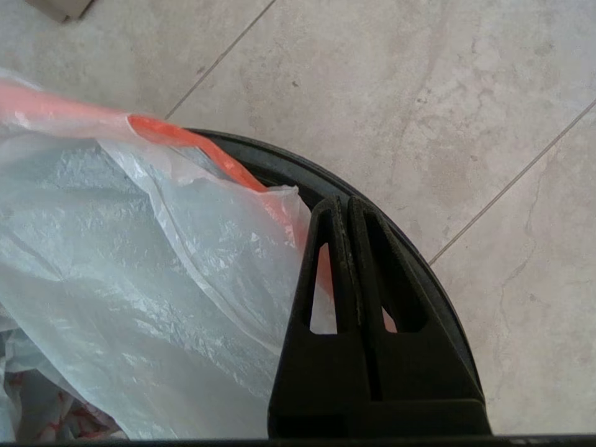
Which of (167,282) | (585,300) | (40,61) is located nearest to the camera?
(167,282)

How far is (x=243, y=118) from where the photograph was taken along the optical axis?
0.422 m

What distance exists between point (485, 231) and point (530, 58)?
182 millimetres

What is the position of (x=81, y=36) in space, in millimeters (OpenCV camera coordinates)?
(-239, -206, 443)

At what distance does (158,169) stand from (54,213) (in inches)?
1.65

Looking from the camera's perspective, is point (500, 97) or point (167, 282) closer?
point (167, 282)

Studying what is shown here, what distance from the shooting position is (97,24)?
441 mm

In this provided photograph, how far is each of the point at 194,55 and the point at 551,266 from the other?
42.8 cm

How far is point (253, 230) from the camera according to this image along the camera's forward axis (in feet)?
0.405

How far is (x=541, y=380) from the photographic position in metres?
0.389

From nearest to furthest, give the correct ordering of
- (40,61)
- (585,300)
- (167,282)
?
(167,282)
(585,300)
(40,61)

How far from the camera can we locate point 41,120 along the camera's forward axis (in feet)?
0.433

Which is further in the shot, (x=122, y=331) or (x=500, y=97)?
(x=500, y=97)

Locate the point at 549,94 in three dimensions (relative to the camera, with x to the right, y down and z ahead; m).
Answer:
(0.252, -0.130, 0.387)

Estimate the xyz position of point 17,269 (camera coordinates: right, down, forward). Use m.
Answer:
(-0.094, 0.015, 0.136)

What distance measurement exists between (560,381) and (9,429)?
45.1 centimetres

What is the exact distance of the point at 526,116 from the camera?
1.275 feet

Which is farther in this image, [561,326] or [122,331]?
[561,326]

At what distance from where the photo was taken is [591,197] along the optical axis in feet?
1.244

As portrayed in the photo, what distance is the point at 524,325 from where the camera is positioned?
1.274 ft

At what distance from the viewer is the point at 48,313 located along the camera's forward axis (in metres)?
0.137

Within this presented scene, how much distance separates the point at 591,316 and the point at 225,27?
479 millimetres
